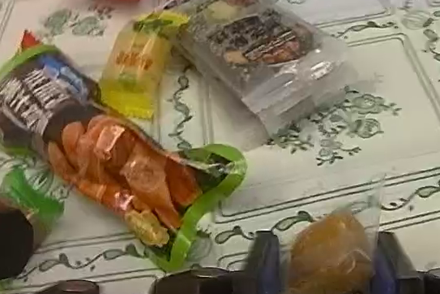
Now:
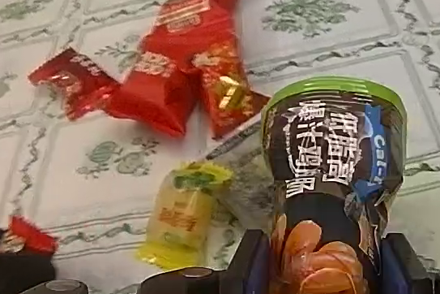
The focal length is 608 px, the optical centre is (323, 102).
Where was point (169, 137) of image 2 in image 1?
[124, 2]
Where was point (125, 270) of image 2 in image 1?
hidden
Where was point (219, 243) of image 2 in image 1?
[173, 87]
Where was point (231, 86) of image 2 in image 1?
out of view
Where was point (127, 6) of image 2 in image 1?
out of view
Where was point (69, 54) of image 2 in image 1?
out of view
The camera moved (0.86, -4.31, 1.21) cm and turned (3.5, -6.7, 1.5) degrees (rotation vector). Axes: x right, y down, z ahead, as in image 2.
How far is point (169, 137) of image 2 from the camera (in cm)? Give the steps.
Same point in image 1: (124, 2)
Lens distortion: too large to triangulate
Depth: about 27.0 cm
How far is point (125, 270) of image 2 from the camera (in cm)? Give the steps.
Same point in image 1: hidden, so can't triangulate
Depth: about 21.6 cm
